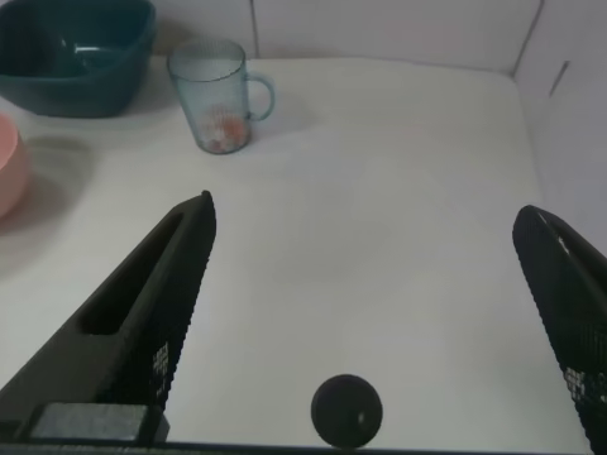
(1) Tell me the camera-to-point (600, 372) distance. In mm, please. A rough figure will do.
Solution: About 80 millimeters
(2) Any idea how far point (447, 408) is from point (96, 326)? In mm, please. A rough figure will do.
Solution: About 328 millimeters
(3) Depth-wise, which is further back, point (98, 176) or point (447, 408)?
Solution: Point (98, 176)
